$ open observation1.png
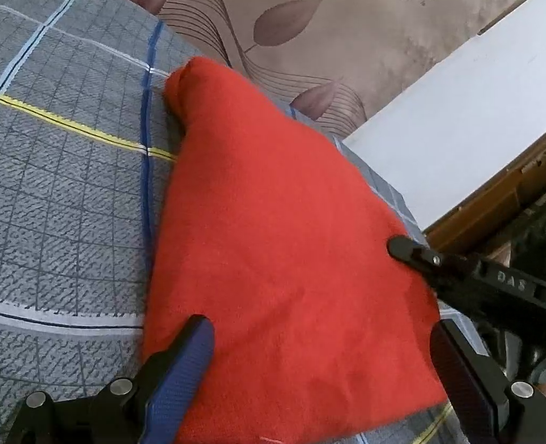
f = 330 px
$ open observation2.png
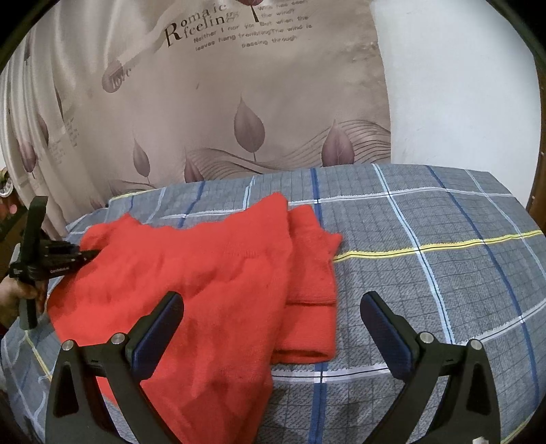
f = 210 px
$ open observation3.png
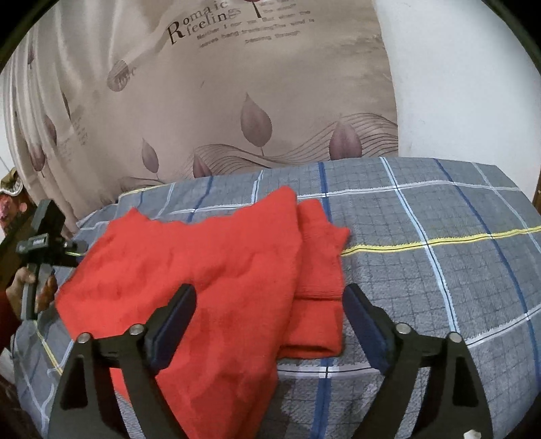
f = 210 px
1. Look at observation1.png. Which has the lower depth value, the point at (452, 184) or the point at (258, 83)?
The point at (258, 83).
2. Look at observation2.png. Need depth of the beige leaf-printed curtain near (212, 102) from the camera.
0.282 meters.
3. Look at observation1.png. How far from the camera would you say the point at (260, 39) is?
0.344 meters.
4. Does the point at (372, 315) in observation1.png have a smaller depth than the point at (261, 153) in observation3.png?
Yep.
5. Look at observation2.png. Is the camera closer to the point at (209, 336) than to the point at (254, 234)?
Yep.
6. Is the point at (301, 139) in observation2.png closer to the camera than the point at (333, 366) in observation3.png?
Nope.
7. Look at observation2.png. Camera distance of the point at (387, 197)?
0.251 meters.
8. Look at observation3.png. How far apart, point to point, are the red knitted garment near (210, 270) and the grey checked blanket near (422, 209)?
0.242 meters.
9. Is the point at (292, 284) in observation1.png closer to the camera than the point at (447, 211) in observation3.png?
Yep.
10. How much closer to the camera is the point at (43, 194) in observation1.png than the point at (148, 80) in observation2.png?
0.144 meters.
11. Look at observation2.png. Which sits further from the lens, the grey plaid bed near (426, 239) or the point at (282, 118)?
The point at (282, 118).
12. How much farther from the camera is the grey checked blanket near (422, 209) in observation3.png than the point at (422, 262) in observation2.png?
0.037 meters.
